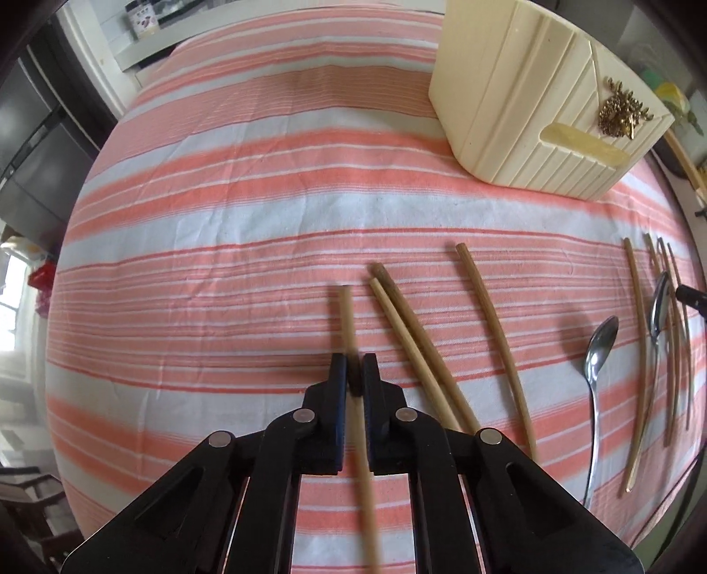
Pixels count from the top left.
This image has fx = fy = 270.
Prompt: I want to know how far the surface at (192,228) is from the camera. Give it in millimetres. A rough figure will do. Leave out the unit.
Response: 146

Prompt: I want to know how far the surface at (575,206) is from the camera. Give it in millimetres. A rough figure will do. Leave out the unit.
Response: 156

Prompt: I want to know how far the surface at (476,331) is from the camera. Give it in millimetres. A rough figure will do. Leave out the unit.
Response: 131

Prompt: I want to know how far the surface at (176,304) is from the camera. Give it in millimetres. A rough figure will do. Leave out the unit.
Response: 133

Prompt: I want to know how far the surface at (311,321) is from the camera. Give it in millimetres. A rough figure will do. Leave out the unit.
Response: 132

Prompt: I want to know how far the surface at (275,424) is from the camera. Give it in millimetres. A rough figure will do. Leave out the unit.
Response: 73

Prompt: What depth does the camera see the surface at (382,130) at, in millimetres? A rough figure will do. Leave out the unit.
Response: 167

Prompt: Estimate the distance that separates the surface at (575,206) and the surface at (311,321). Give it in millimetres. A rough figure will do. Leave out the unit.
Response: 217

